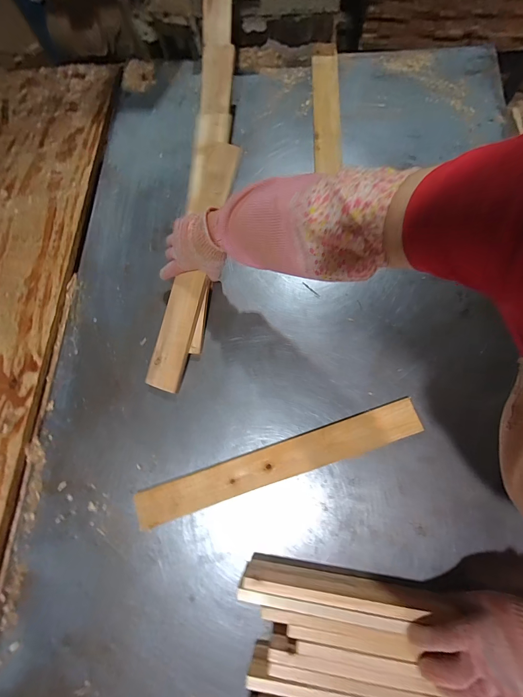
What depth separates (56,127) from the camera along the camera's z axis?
2.417 feet

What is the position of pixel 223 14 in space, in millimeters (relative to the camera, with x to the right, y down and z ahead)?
(-74, -696, 649)

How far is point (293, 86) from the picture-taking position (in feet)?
2.404

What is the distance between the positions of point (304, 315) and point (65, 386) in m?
0.472

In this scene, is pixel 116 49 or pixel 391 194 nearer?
pixel 391 194

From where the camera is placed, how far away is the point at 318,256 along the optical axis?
1.111 feet

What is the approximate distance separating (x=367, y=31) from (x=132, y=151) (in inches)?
53.50

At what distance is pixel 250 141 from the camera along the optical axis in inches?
27.78

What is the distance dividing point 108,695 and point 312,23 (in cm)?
133.8

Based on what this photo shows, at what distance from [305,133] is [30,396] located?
79.5 centimetres

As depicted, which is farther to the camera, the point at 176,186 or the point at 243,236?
the point at 176,186

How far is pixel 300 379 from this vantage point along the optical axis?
54.0cm

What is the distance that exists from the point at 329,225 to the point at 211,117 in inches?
20.47

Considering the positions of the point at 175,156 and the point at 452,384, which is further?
the point at 175,156

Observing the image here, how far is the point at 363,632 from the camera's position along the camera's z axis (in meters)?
0.370

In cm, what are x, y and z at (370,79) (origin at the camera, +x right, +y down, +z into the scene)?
(26.0, -62.4, 69.5)

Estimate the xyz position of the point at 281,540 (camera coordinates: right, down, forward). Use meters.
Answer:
(0.035, 0.317, 0.464)

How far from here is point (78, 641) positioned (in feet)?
1.478

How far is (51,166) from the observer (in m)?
0.722

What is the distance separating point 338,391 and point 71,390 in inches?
19.63

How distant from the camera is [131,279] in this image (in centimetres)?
64.0

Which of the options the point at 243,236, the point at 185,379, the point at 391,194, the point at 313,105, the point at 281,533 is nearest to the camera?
the point at 391,194

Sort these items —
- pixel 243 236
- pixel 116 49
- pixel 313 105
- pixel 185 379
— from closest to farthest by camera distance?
pixel 243 236 < pixel 185 379 < pixel 313 105 < pixel 116 49
